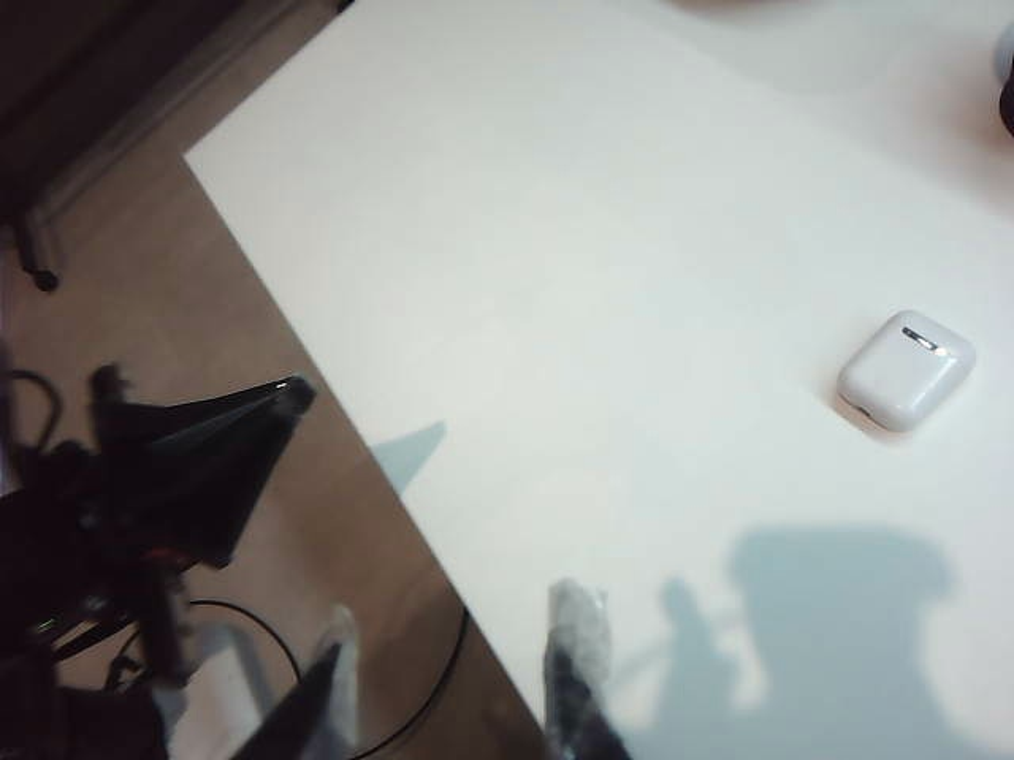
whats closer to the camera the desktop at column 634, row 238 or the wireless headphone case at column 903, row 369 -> the wireless headphone case
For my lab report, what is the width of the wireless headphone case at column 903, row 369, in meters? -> roughly 0.056 m
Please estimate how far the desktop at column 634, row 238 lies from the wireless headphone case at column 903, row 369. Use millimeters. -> roughly 183 mm
